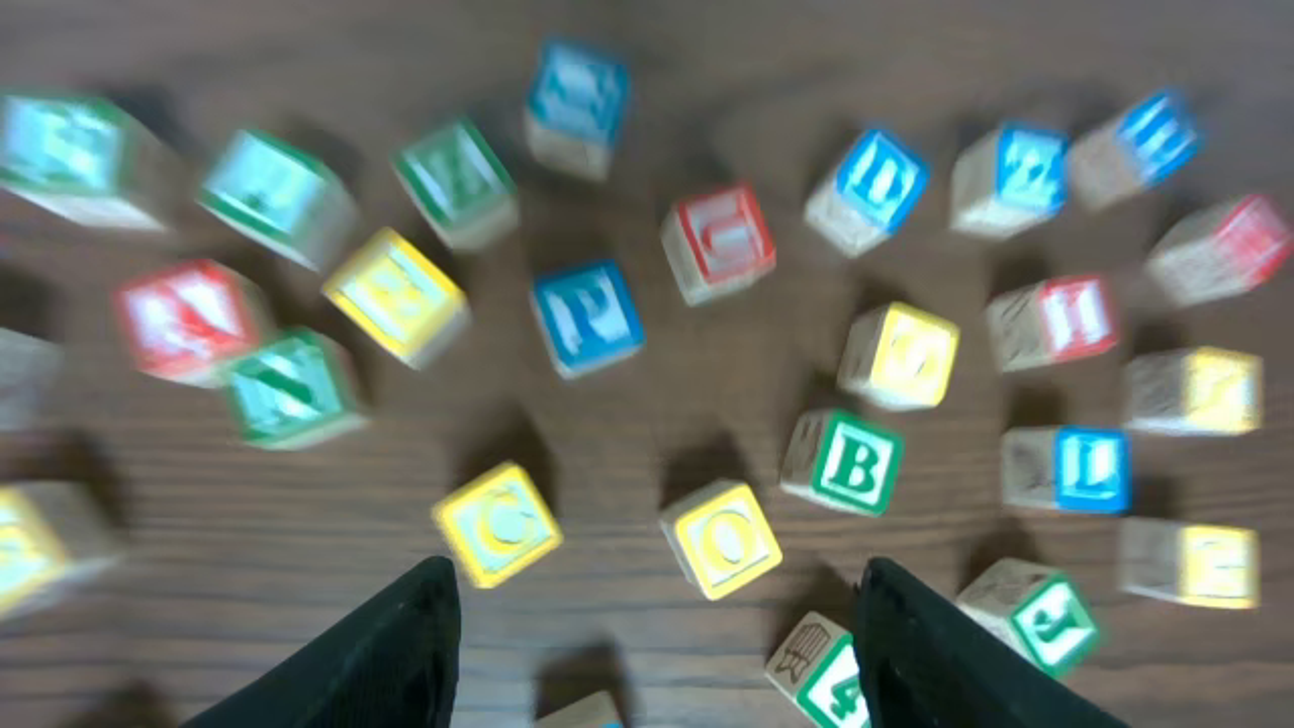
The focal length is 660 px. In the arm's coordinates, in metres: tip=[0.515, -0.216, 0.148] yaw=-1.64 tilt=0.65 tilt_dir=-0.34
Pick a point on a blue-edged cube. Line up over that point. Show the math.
Blue-edged cube: at (591, 326)
Going straight down, the gripper lands at: (564, 520)
Error right in the image ≈ 0.004 m
Error up in the image ≈ 0.066 m
Image right, in the arm's axes = (cos(yaw), sin(yaw)) = (cos(-1.64), sin(-1.64)) = (-0.069, -0.998)
Image up, in the arm's axes = (-sin(yaw), cos(yaw)) = (0.998, -0.069)
Move = error right × image right + error up × image up = 0.004 × (-0.069, -0.998) + 0.066 × (0.998, -0.069) = (0.066, -0.009) m
Target = tip + move = (0.515, -0.216) + (0.066, -0.009) = (0.581, -0.225) m
Length of the move = √(0.066² + (-0.009)²) = 0.067 m
Lined up to begin with (within 0.02 m)? 0.067 ≥ 0.02, so no
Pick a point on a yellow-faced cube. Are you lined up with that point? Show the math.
Yellow-faced cube: at (496, 522)
Going straight down, the gripper lands at: (564, 520)
Error right in the image ≈ -0.024 m
Error up in the image ≈ 0.001 m
Image right, in the arm's axes = (cos(yaw), sin(yaw)) = (cos(-1.64), sin(-1.64)) = (-0.069, -0.998)
Image up, in the arm's axes = (-sin(yaw), cos(yaw)) = (0.998, -0.069)
Move = error right × image right + error up × image up = -0.024 × (-0.069, -0.998) + 0.001 × (0.998, -0.069) = (0.003, 0.024) m
Target = tip + move = (0.515, -0.216) + (0.003, 0.024) = (0.518, -0.192) m
Length of the move = √(0.003² + 0.024²) = 0.024 m
Lined up (within 0.02 m)? 0.024 ≥ 0.02, so no
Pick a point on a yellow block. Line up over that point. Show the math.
Yellow block: at (720, 528)
Going straight down, the gripper lands at: (564, 520)
Error right in the image ≈ 0.050 m
Error up in the image ≈ -0.001 m
Image right, in the arm's axes = (cos(yaw), sin(yaw)) = (cos(-1.64), sin(-1.64)) = (-0.069, -0.998)
Image up, in the arm's axes = (-sin(yaw), cos(yaw)) = (0.998, -0.069)
Move = error right × image right + error up × image up = 0.050 × (-0.069, -0.998) + (-0.001) × (0.998, -0.069) = (-0.004, -0.050) m
Target = tip + move = (0.515, -0.216) + (-0.004, -0.050) = (0.511, -0.266) m
Length of the move = √((-0.004)² + (-0.050)²) = 0.050 m
Lined up to begin with (within 0.02 m)? 0.050 ≥ 0.02, so no
